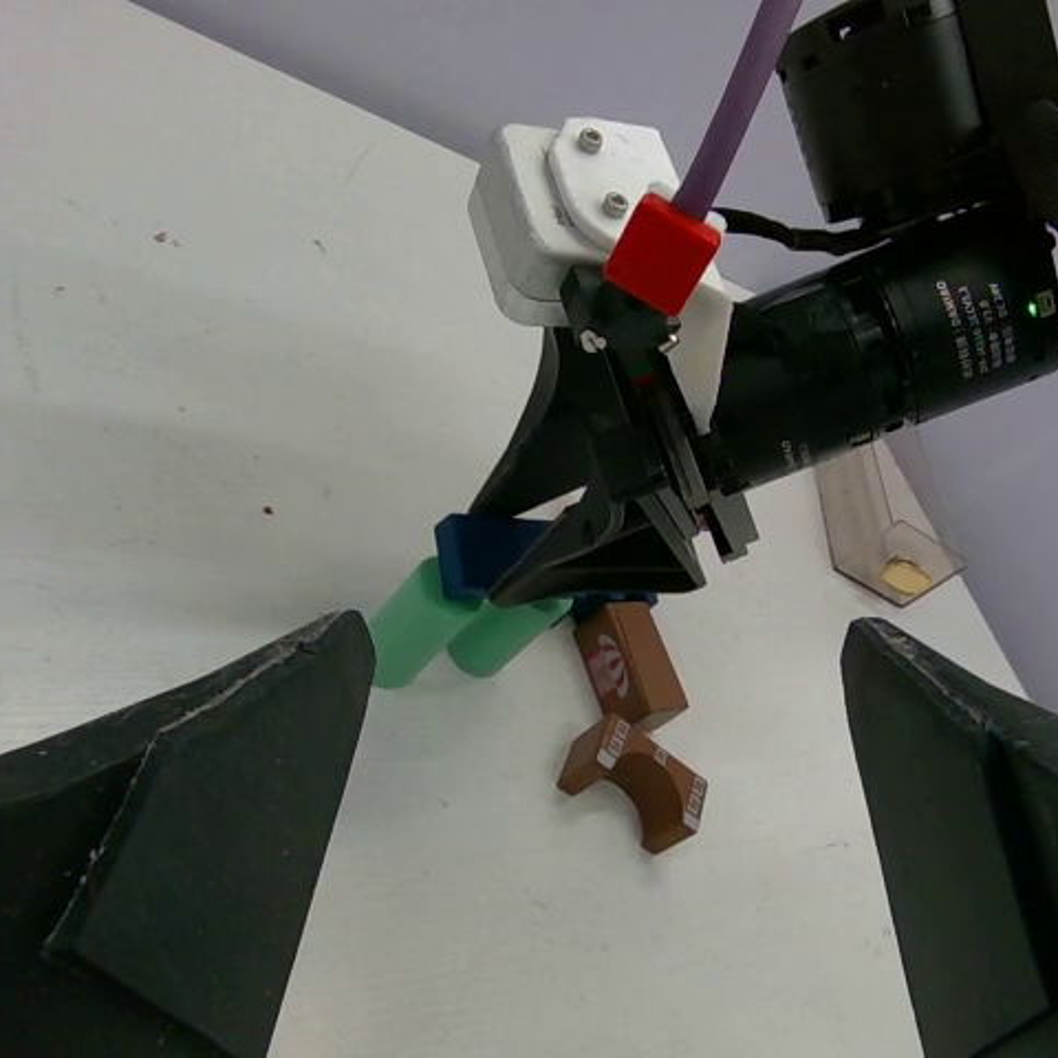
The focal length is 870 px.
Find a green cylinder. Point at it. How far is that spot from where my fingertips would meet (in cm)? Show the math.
Where the fingertips would meet: pixel (602, 635), depth ≈ 14.9 cm
Green cylinder: pixel (417, 622), depth ≈ 33.0 cm
Ahead = object depth - fingertip depth = 33.0 - 14.9 = 18.1 cm
Right of the fingertips ≈ -7.7 cm
Down from the fingertips ≈ 1.6 cm
Total distance = √(ahead² + right² + down²) = √(18.1² + (-7.7)² + 1.6²) = 19.7 cm
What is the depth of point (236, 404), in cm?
39.3
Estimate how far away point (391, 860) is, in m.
0.320
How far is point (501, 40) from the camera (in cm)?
60.1
